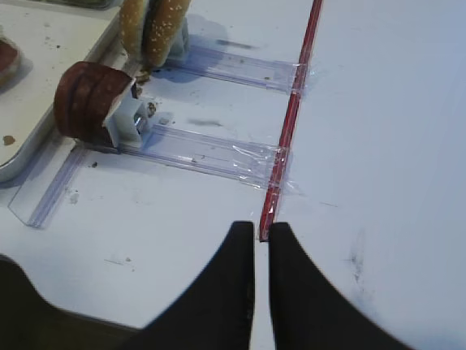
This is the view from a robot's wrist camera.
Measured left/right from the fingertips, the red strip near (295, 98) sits 3.4 cm to the right.
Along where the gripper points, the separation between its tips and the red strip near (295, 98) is 25.3 cm.
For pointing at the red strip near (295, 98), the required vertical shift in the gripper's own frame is down.
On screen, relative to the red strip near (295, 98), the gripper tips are lower.
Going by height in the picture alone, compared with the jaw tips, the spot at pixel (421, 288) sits lower.
